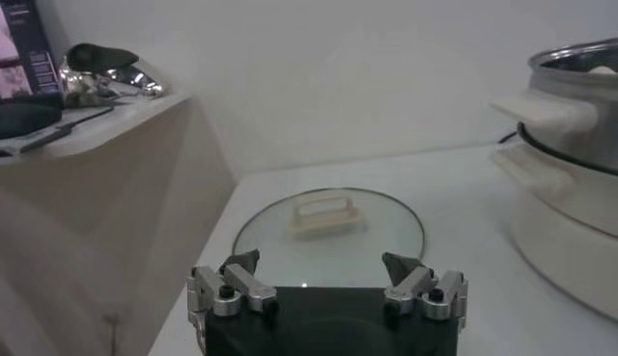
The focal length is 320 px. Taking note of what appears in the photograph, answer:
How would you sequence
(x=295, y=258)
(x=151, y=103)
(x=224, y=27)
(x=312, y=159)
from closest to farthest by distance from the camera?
1. (x=295, y=258)
2. (x=151, y=103)
3. (x=224, y=27)
4. (x=312, y=159)

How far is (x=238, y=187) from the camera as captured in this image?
2.200 feet

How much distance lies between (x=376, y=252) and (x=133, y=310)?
2.792ft

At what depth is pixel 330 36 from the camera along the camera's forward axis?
0.61m

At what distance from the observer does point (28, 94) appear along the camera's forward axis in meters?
0.63

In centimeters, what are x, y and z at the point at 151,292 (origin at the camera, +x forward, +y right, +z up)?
(90.9, -46.0, -32.5)

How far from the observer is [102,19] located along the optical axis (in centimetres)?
61.5

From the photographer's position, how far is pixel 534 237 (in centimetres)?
34.9

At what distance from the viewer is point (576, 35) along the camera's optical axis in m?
0.59

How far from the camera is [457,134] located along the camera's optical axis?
0.68 meters

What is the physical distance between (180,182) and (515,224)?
0.68m

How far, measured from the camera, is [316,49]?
624 mm

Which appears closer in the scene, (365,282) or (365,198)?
(365,282)

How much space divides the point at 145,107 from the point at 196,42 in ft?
0.63

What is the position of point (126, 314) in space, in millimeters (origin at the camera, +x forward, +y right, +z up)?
(950, -557, -407)

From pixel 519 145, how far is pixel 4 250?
3.976 ft

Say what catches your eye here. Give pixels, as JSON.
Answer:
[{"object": "glass lid", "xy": [328, 233]}]

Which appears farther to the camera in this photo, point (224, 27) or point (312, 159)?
point (312, 159)
